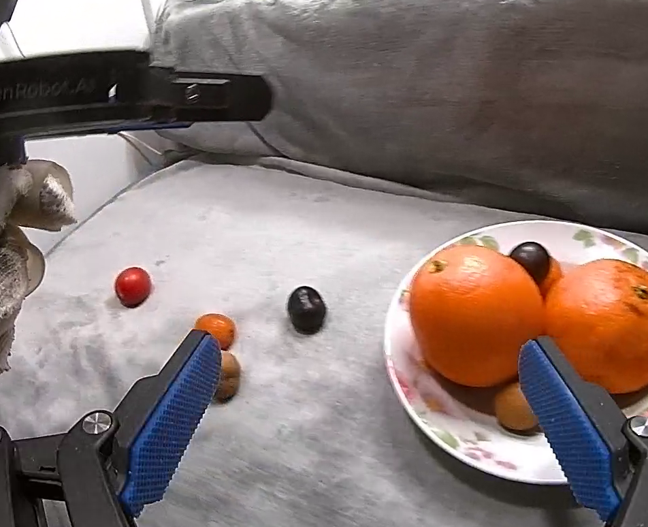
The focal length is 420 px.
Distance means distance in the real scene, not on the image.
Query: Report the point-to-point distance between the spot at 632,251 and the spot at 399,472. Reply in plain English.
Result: Going straight from the spot at 632,251 to the spot at 399,472 covers 7.6 inches.
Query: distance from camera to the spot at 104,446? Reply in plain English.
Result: The depth of the spot at 104,446 is 2.9 inches.
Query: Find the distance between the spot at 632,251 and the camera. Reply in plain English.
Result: From the viewpoint of this photo, the spot at 632,251 is 8.4 inches away.
